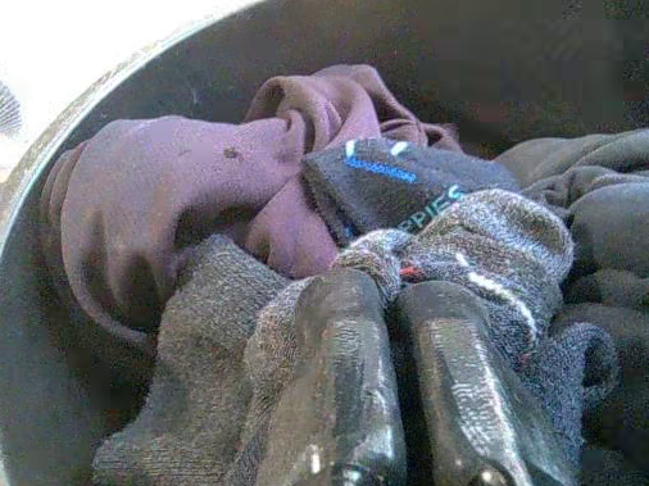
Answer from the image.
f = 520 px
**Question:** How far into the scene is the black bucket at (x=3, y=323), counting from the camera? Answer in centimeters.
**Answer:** 13.9 cm.

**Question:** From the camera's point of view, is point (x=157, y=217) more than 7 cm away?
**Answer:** Yes.

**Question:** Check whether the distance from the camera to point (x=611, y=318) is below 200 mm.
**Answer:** Yes.

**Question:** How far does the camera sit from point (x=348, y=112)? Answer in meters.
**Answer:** 0.190 m.

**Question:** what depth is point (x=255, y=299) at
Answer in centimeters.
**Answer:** 12.5 cm.

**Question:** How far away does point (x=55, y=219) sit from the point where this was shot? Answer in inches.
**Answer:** 6.3 in.

